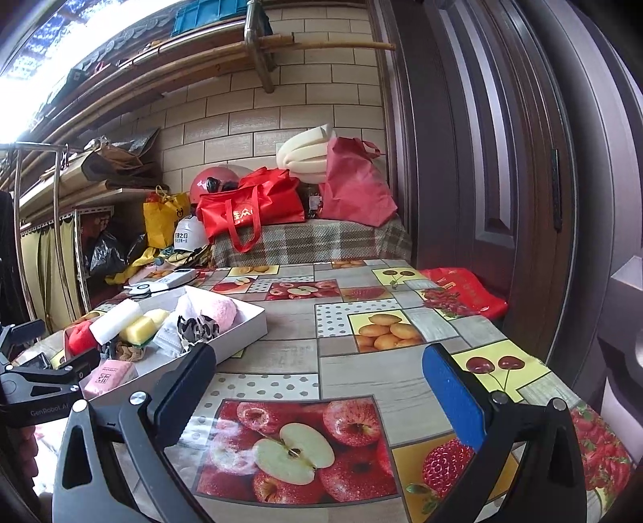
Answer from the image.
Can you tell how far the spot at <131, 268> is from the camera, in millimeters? 928 millimeters
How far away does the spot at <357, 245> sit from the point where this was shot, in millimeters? 851 millimeters
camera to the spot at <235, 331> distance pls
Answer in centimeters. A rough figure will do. 32 centimeters
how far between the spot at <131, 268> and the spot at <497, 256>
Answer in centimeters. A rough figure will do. 147 centimeters
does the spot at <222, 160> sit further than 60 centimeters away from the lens Yes
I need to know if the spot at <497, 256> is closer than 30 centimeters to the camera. No
